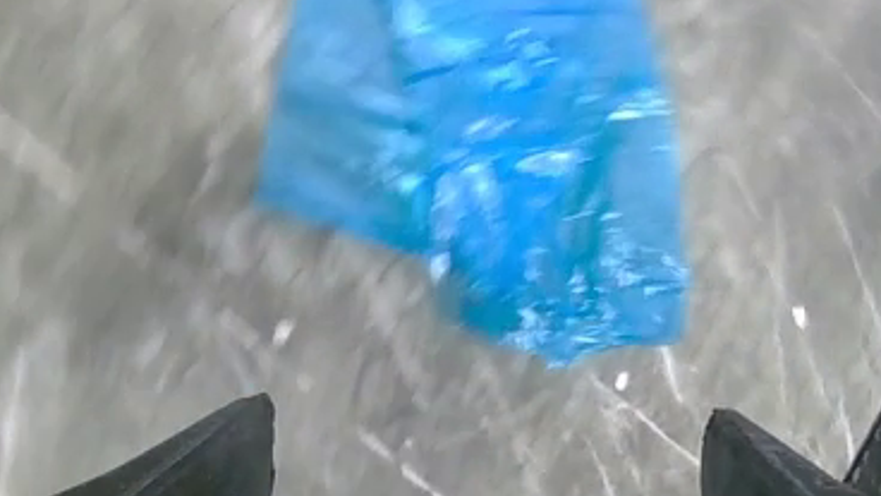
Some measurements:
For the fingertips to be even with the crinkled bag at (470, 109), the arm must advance 20 cm.
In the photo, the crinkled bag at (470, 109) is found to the left of the gripper.
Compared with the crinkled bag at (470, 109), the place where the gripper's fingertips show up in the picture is lower.
